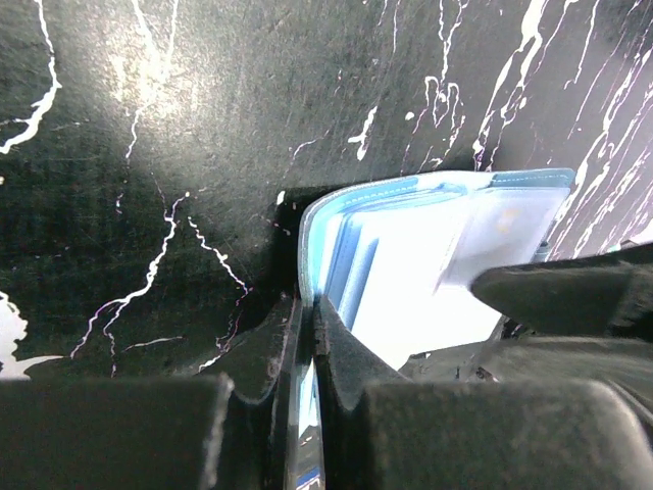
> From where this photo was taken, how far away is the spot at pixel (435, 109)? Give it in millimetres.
147 millimetres or so.
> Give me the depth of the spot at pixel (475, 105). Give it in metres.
It's about 0.161 metres away.
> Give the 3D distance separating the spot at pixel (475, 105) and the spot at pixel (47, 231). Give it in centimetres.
About 14.2 centimetres.
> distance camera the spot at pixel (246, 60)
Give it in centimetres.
I'd estimate 9.3 centimetres.
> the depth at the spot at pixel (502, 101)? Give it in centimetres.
17.2 centimetres.
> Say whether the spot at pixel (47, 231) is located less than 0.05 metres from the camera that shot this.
No
